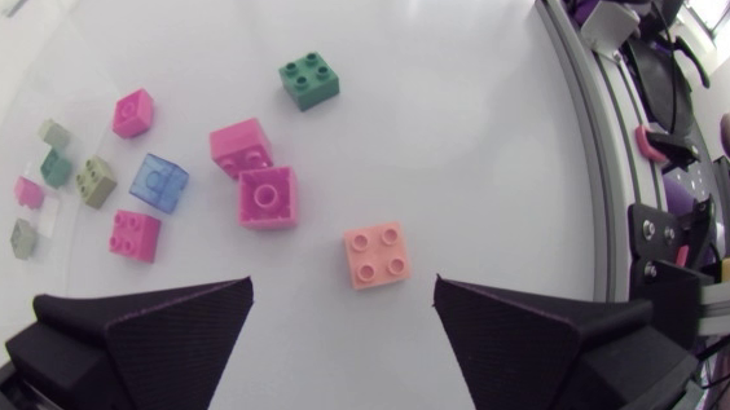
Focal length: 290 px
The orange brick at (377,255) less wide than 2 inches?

Yes.

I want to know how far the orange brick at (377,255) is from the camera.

About 152 millimeters.

